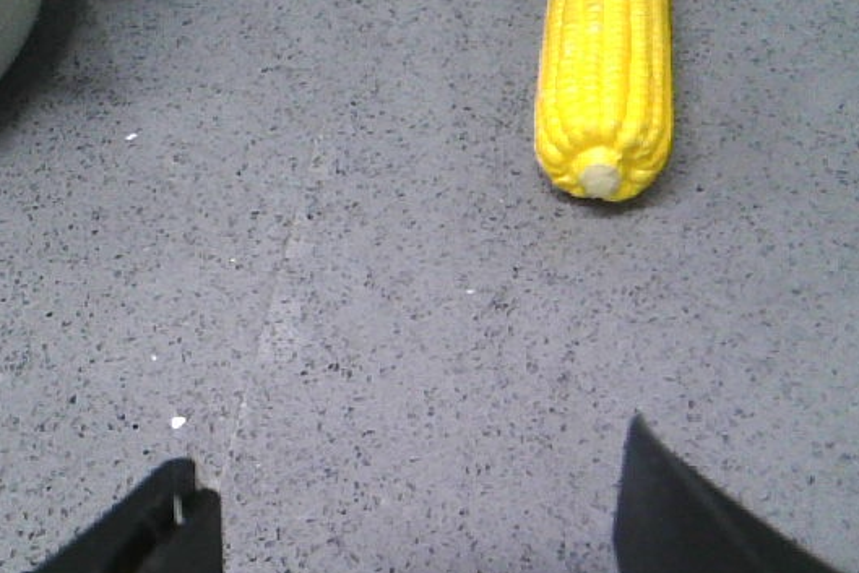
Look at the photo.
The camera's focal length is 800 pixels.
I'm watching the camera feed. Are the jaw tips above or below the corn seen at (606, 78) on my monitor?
Below.
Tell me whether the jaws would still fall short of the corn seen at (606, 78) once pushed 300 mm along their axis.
No.
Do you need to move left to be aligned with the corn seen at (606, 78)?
No.
